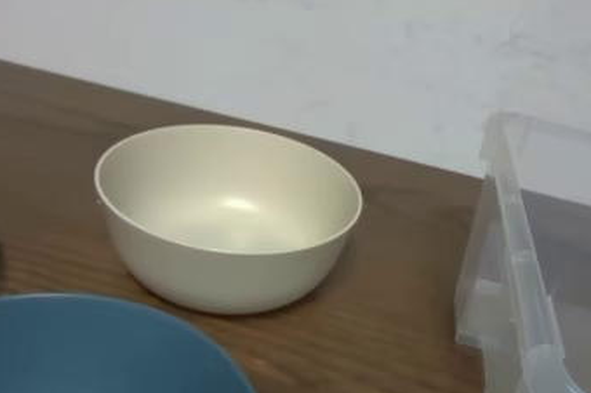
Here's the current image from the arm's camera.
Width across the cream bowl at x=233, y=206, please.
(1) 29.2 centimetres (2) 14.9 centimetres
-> (2) 14.9 centimetres
